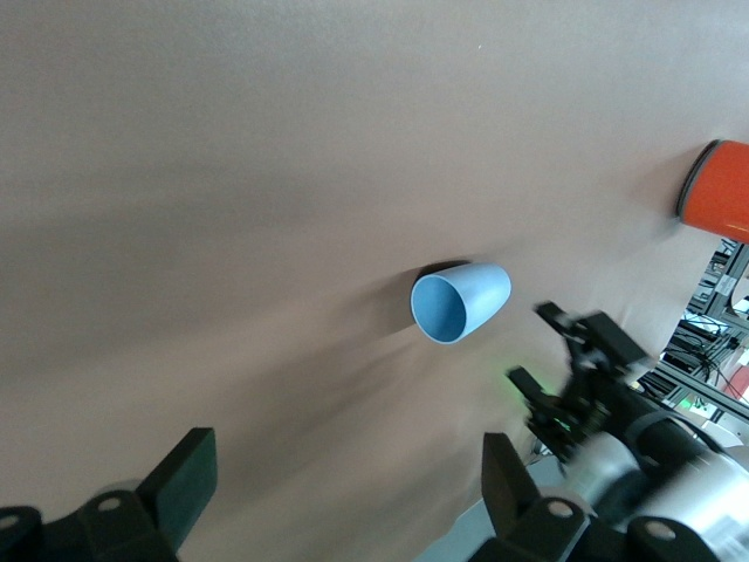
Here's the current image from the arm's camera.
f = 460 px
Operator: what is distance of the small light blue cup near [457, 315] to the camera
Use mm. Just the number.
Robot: 518
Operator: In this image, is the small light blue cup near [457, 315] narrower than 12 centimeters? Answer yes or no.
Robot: yes
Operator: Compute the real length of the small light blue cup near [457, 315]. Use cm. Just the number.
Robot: 12
